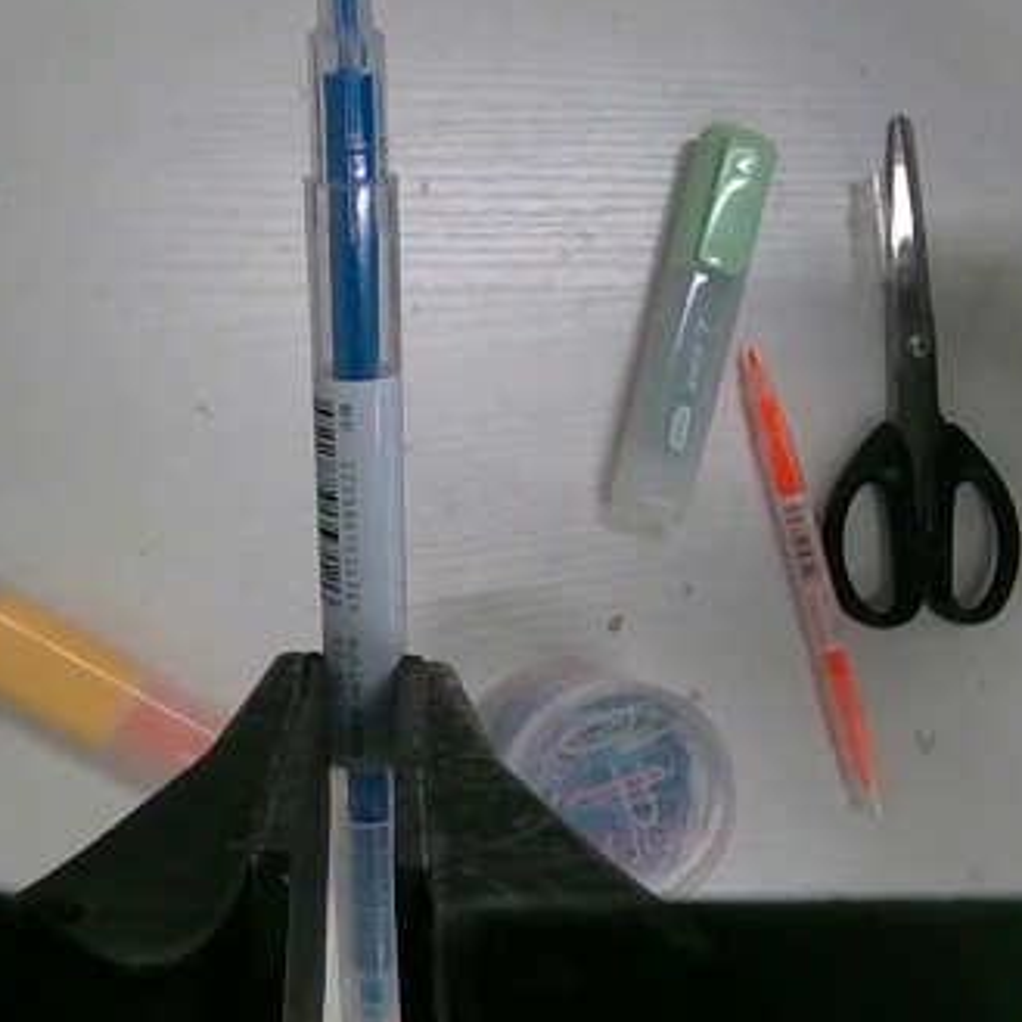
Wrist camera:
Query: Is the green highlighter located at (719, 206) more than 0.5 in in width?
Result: yep
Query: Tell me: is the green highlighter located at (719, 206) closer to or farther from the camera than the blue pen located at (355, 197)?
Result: farther
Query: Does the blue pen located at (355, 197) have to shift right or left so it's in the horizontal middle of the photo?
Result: right
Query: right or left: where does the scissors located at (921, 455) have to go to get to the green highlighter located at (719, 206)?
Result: left
